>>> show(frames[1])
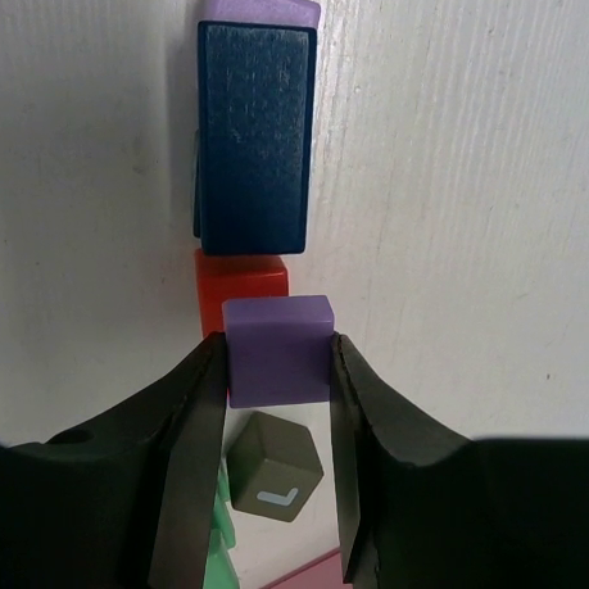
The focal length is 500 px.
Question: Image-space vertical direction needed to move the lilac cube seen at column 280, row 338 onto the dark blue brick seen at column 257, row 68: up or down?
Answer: Up

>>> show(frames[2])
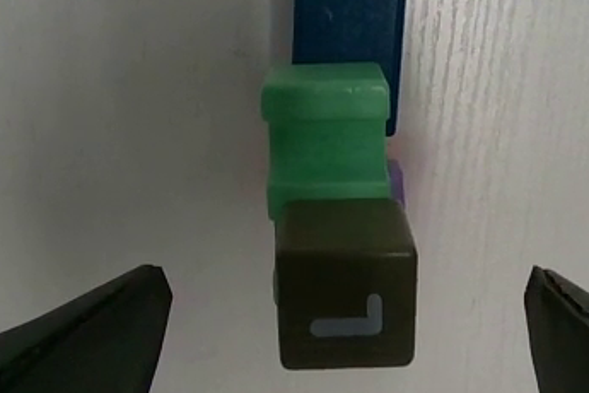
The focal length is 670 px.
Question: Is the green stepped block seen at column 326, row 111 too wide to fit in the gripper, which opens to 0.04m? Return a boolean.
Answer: False

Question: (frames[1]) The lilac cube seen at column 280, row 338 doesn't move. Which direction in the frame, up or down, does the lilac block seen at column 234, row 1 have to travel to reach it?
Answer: Down

